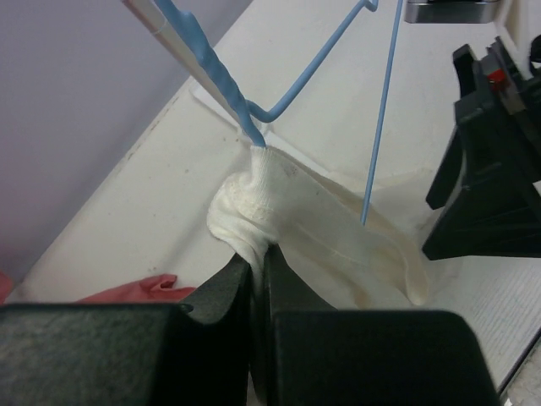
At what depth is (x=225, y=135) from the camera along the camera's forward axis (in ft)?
1.98

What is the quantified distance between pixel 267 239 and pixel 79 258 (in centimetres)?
62.4

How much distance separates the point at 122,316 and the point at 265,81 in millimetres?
626

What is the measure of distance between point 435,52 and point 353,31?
0.491ft

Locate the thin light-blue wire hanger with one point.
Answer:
(221,80)

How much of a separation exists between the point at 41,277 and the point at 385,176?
666mm

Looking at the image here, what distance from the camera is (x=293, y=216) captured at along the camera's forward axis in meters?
0.15

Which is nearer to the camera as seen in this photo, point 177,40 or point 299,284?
point 299,284

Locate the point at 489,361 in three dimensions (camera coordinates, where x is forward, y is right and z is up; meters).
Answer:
(0.359, 0.235, -0.172)

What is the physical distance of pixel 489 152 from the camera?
16.2 centimetres

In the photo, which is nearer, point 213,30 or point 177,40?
point 177,40

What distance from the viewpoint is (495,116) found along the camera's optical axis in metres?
0.15

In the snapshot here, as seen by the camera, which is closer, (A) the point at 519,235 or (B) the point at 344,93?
(A) the point at 519,235

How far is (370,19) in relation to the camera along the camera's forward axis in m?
0.58

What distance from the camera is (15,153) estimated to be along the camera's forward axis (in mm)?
555

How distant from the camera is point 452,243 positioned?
217 mm

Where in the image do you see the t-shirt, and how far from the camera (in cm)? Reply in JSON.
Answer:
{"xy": [254, 198], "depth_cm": 13.4}

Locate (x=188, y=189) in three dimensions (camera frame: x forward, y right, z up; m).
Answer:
(0.590, -0.157, 0.030)

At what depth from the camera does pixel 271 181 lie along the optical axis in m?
0.14
